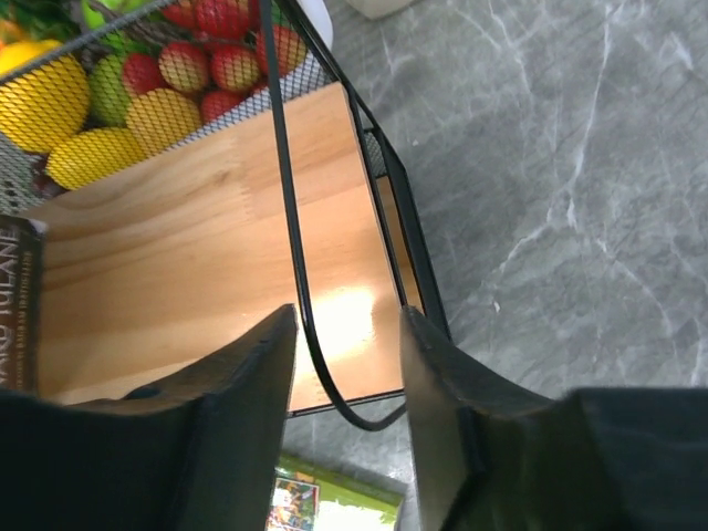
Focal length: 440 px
Query: Depth to point column 34, row 214, please.
A) 26.3 cm
B) 11.4 cm
C) 17.3 cm
Result: A
Query: Are the camera and point column 302, row 413 separated by more than 9 cm?
A) Yes
B) No
Result: A
Query: Checking: how far is point column 562, row 352 from my camera right now?
A) 33.1 cm
B) 19.4 cm
C) 96.2 cm
D) 56.4 cm
Result: A
Query: Compute the depth of point column 672, row 50 in camera coordinates.
A) 32.5 cm
B) 70.1 cm
C) 151.0 cm
D) 325.5 cm
Result: A
Query: Next, the distance between point column 672, row 50 and point column 302, row 413.
A) 52.0 cm
B) 37.1 cm
Result: B
Query: Which lies at the greater depth: point column 37, row 236 or point column 268, row 310?
A) point column 37, row 236
B) point column 268, row 310
Result: A
Query: Straight-line distance, point column 268, row 310 to point column 37, row 236?
A) 9.6 cm
B) 16.2 cm
C) 5.7 cm
D) 27.2 cm
Result: B
Query: How far is it from point column 63, row 111 over to point column 562, row 352?
A) 25.5 cm
B) 44.5 cm
C) 14.6 cm
D) 77.6 cm
Result: B
